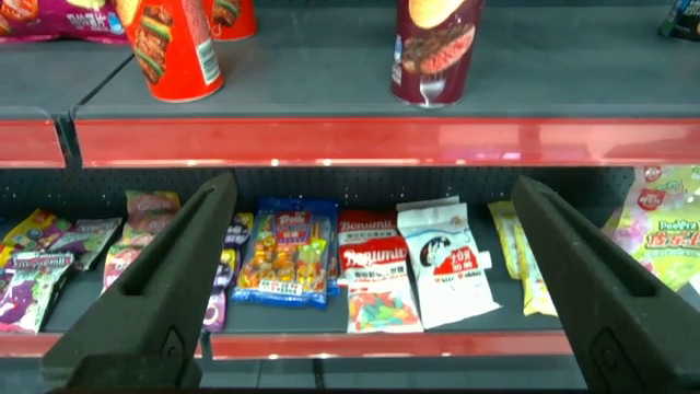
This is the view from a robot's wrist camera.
Grasp planning: width of the snack bags? No need to be exact. Write numbers in words. one hundred sixty-five millimetres
